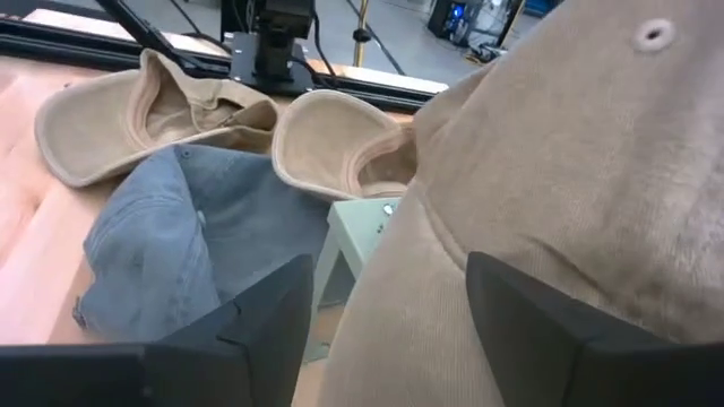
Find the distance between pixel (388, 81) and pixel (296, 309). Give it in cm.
71.8 centimetres
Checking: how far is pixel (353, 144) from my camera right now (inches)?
14.5 inches
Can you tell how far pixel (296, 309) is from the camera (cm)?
8.3 centimetres
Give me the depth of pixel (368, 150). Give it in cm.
38.3 centimetres
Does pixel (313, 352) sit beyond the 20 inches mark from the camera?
no
